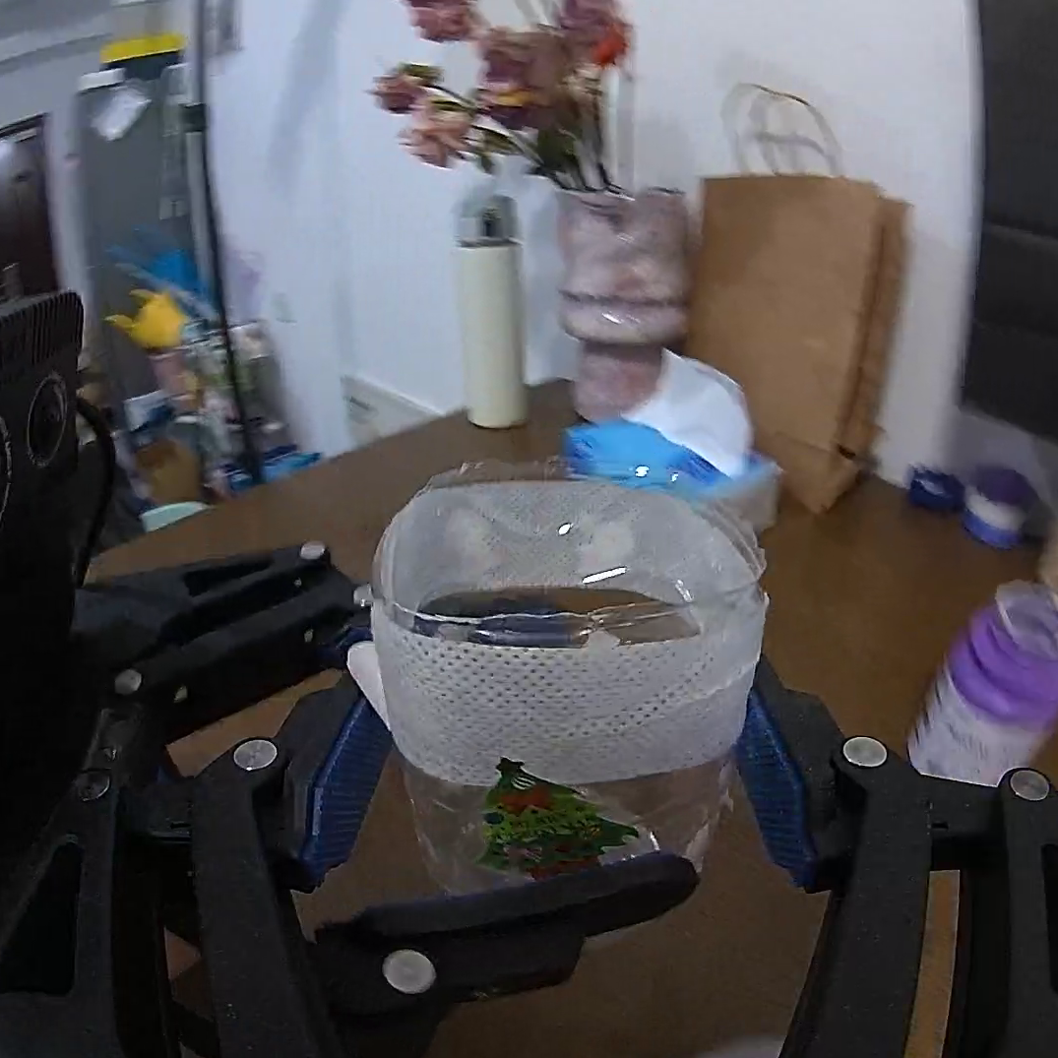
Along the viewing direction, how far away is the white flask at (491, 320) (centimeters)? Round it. 57 centimeters
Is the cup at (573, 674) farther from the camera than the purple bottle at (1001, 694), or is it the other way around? the purple bottle
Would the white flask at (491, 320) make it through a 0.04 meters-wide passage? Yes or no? no
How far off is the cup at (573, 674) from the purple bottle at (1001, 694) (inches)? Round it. 8 inches
